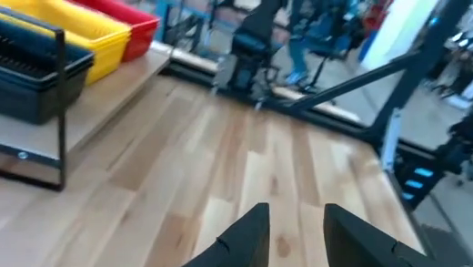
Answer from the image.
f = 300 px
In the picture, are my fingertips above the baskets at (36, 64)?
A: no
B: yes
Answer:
A
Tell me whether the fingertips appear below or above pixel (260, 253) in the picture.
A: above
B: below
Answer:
A
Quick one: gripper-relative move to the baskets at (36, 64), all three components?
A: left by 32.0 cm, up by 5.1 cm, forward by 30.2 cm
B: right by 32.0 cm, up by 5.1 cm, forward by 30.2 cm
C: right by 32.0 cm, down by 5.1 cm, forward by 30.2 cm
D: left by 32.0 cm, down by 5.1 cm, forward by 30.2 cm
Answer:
A
